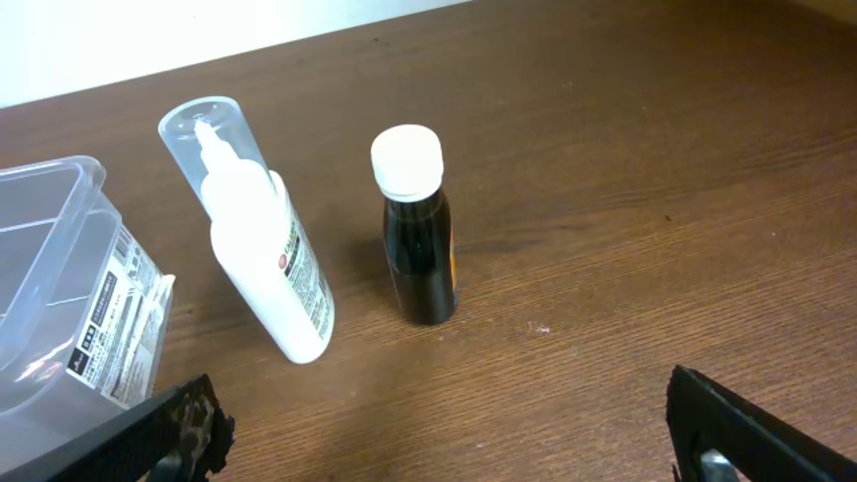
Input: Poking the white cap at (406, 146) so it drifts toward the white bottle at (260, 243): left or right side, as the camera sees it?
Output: Right
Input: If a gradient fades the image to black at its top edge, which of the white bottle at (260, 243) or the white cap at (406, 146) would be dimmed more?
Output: The white cap
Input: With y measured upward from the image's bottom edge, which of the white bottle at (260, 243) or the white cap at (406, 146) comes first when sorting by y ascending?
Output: The white bottle
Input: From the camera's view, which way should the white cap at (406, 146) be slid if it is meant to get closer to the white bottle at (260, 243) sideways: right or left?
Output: Left
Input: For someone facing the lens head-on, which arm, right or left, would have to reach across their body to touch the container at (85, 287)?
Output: Left
